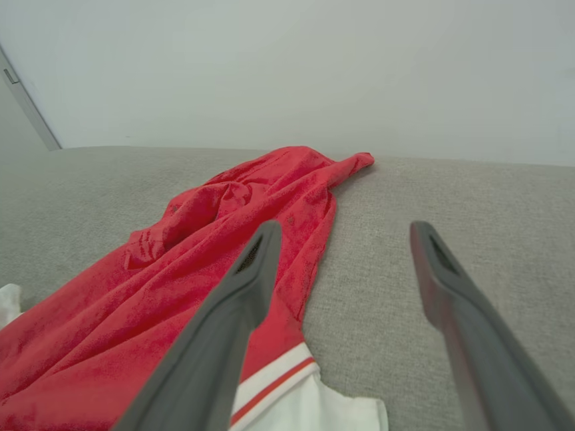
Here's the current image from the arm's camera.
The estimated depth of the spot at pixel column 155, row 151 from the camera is 551 millimetres.
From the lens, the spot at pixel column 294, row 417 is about 161 millimetres away.
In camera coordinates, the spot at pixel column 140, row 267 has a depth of 270 millimetres.
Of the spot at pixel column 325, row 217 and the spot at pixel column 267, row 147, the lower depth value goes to the spot at pixel column 325, row 217.
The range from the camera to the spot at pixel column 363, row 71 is 519 millimetres.
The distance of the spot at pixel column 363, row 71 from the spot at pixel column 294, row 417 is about 508 millimetres.
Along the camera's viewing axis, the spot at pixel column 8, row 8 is 756 millimetres out.
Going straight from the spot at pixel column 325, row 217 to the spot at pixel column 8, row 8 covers 912 millimetres.
